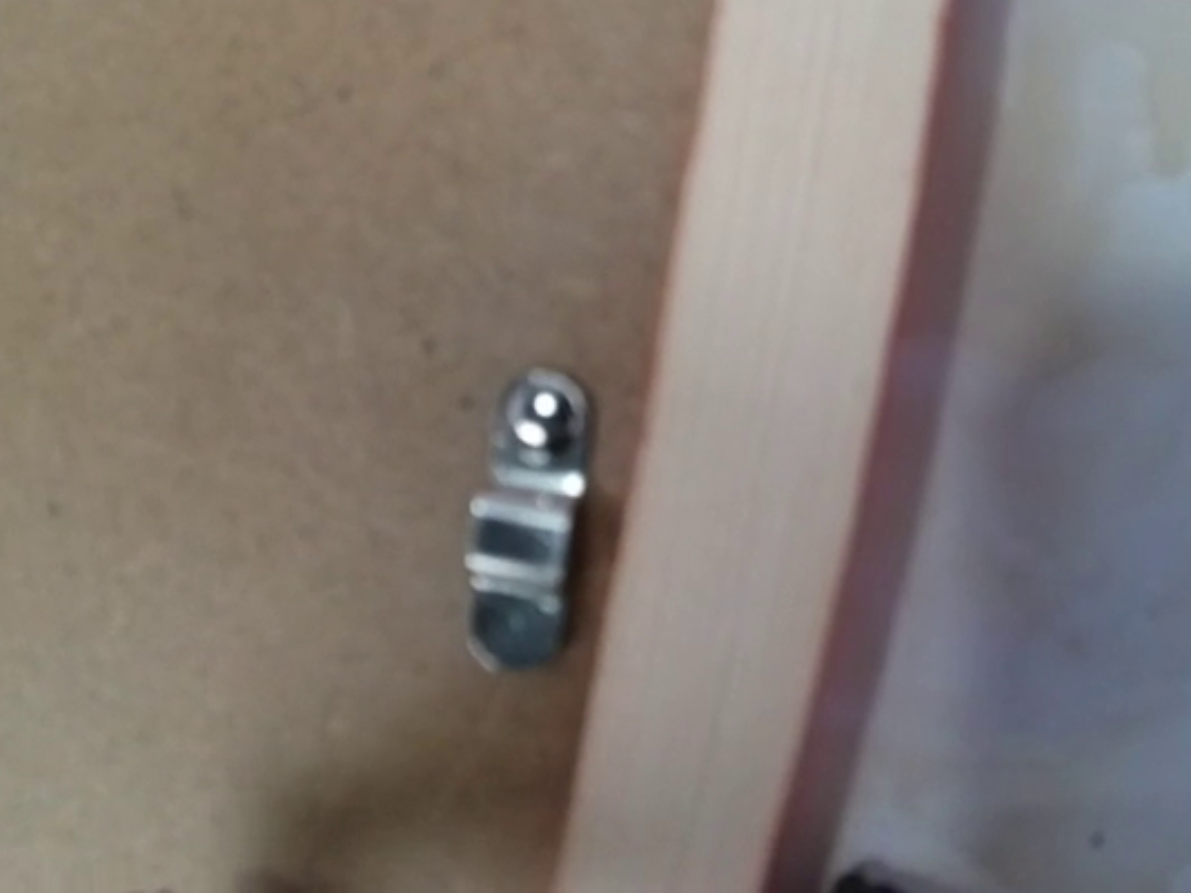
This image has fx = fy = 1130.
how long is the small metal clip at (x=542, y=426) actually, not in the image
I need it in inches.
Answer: 0.9 inches
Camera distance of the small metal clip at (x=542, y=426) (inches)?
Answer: 3.4 inches
